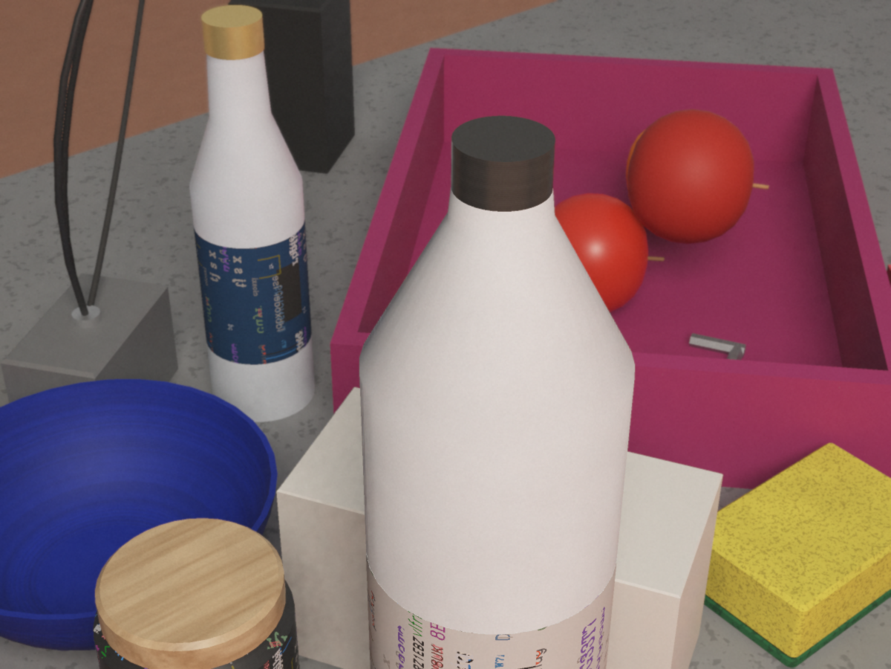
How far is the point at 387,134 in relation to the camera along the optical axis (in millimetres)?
1107

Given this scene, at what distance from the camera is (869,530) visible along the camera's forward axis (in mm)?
667

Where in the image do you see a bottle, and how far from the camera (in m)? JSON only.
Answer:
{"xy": [494, 430], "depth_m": 0.409}

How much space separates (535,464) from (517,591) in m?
0.051

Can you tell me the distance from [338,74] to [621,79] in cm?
21.1

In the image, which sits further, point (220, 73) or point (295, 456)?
point (295, 456)

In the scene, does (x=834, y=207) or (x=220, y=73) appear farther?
(x=834, y=207)

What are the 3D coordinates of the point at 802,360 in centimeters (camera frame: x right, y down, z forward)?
(21.6, 1.6, 84.7)

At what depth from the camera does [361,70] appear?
1.211 m

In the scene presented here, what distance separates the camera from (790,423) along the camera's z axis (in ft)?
2.377

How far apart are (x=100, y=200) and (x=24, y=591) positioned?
406 millimetres

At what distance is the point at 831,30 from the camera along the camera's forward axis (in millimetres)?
1291

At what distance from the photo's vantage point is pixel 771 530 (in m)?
0.666

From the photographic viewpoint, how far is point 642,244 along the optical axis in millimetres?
853

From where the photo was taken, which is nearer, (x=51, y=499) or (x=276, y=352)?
(x=51, y=499)

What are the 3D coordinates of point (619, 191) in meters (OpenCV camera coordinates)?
(0.128, -0.105, 1.024)

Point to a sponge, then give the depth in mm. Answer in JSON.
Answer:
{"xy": [803, 554], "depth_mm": 653}

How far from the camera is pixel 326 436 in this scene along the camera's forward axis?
2.058ft

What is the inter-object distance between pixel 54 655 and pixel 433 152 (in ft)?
1.639
